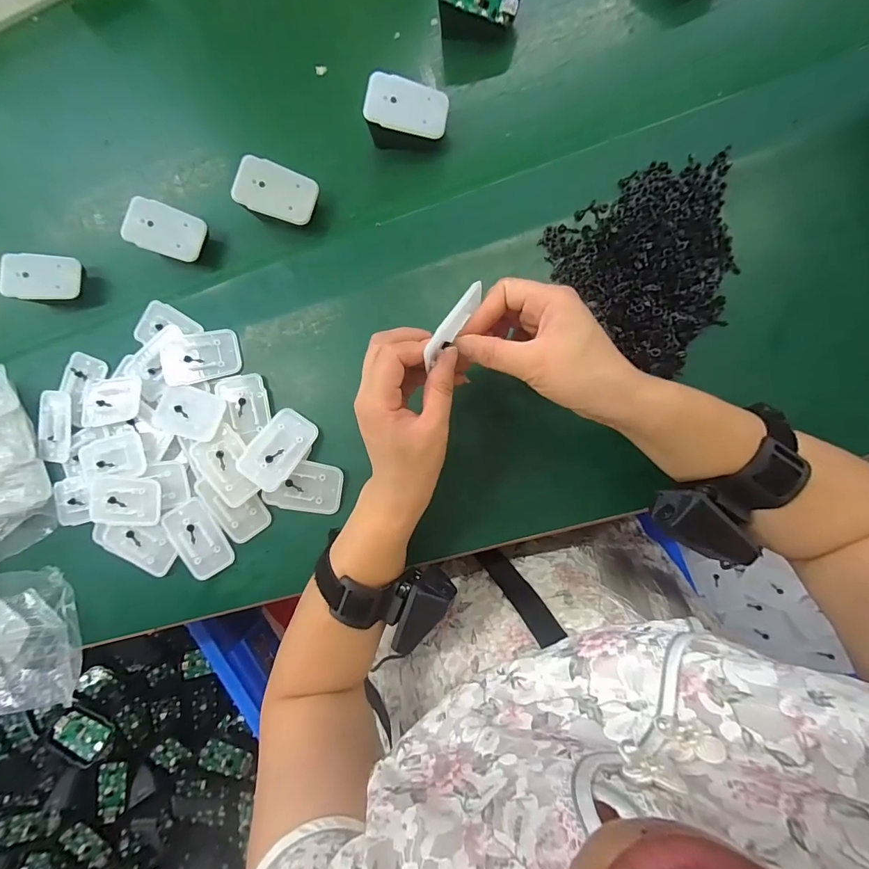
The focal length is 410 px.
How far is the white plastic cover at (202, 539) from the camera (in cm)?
37.3
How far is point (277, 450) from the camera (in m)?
0.352
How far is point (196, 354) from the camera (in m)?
0.372
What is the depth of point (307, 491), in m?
0.350
